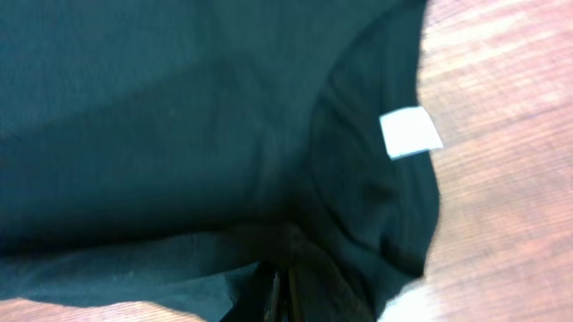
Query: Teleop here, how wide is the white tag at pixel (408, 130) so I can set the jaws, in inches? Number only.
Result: 1.3
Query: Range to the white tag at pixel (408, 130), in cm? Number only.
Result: 20.2
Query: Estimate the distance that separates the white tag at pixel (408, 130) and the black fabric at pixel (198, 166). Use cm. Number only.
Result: 15.8
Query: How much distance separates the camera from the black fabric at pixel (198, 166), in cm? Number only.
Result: 22.7
